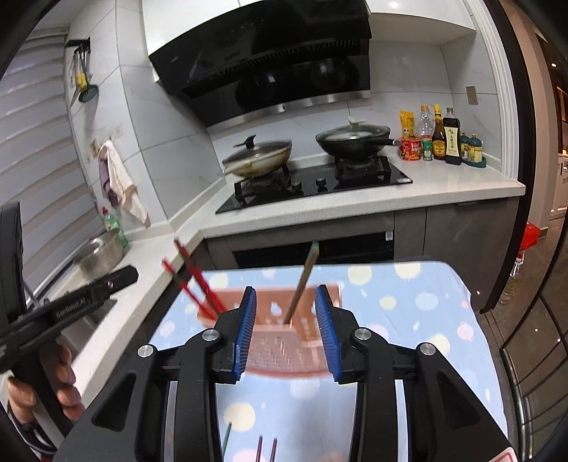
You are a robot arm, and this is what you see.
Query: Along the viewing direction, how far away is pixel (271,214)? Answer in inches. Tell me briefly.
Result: 27.8 inches, roughly.
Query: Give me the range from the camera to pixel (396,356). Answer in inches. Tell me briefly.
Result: That's 2.7 inches.
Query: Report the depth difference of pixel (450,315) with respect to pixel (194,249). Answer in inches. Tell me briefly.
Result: Roughly -17.3 inches.
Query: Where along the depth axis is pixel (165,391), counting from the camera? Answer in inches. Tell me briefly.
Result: I'd say 2.3 inches.
